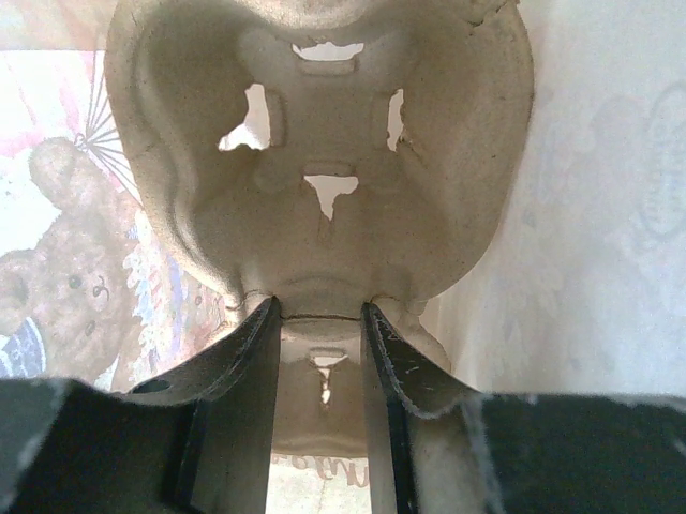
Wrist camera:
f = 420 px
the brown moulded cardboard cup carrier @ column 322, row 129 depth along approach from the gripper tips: 47mm
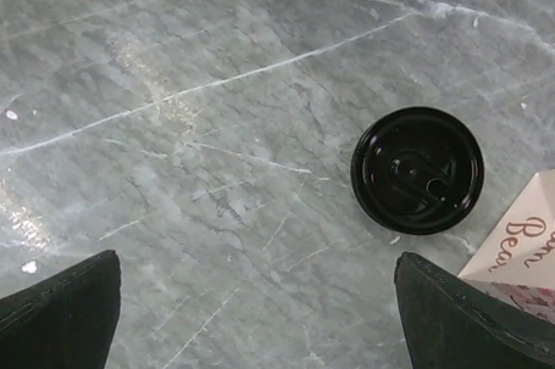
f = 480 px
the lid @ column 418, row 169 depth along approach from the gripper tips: 163mm
